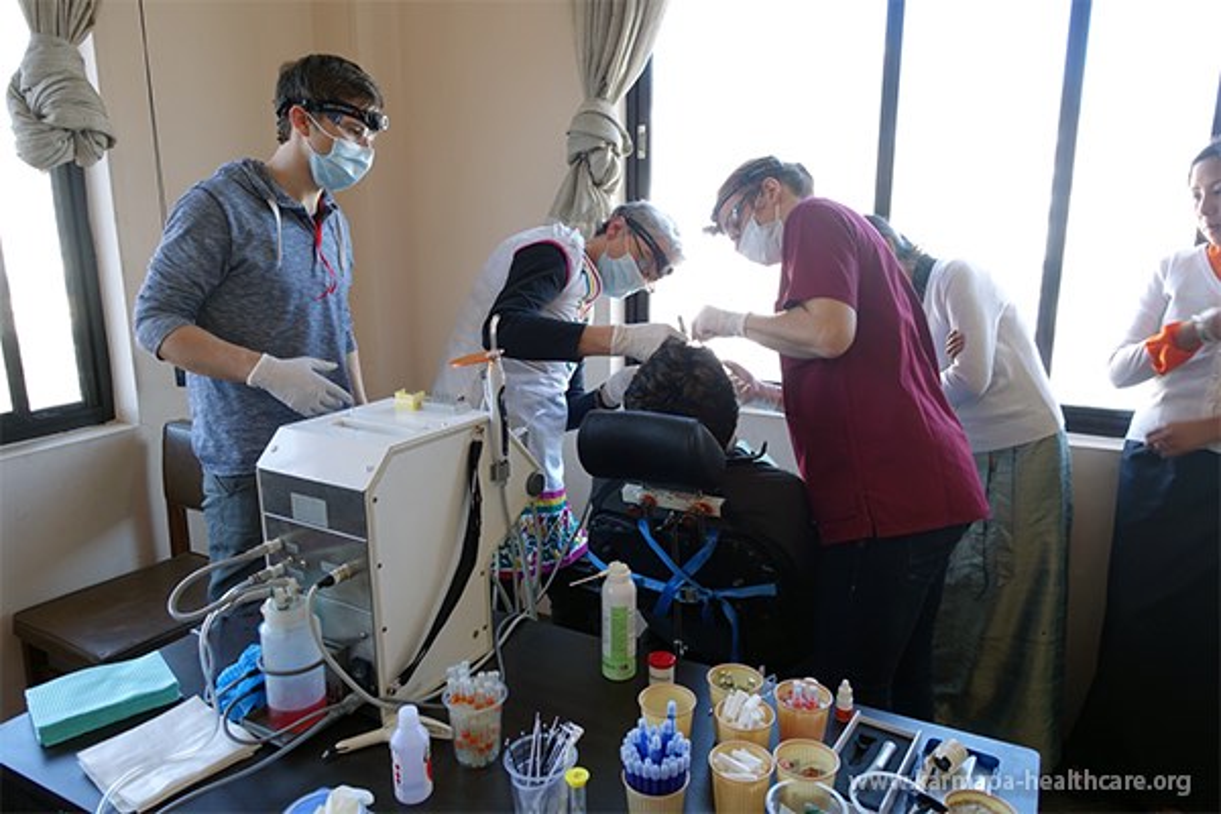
depth to the plastic container with lid at <292, 662>: 1.40 metres
distance camera to the white glove at <300, 383>: 1.92 metres
pixel <247, 214> z distance from camera: 1.98 metres
est. distance the white glove at <300, 383> to the green cloth on table at <100, 696>: 0.71 metres
measured depth of the green cloth on table: 1.45 metres
pixel <253, 220> distance from lens: 1.99 metres
